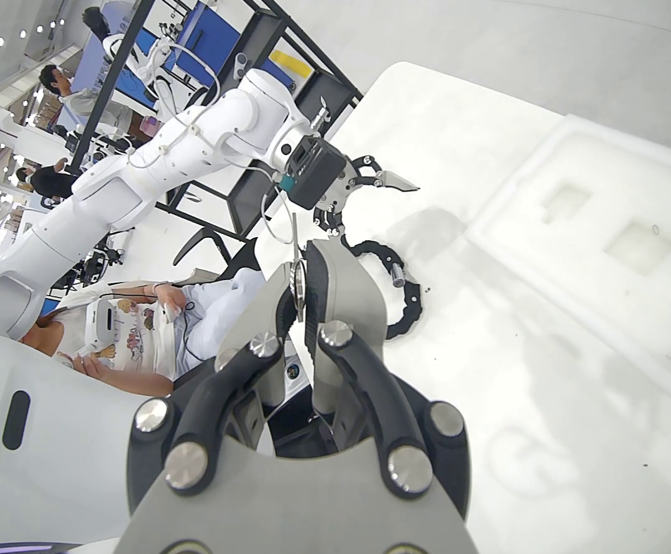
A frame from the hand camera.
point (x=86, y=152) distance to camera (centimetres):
93.3
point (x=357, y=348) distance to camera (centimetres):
8.2
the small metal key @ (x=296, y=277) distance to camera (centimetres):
11.8
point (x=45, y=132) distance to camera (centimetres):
407.1
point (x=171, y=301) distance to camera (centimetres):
96.5
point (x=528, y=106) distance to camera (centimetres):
45.5
